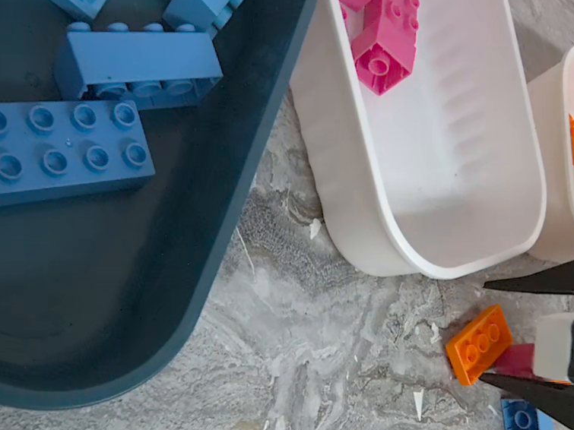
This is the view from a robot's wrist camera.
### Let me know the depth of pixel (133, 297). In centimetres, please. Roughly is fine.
That's 24 cm.

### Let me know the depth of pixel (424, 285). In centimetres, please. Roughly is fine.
That's 35 cm.

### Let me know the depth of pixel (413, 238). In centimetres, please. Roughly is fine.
That's 35 cm.

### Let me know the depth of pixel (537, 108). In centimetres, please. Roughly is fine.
That's 40 cm.

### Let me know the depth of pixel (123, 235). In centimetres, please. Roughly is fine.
That's 25 cm.

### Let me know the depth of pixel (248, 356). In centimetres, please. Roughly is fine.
That's 27 cm.

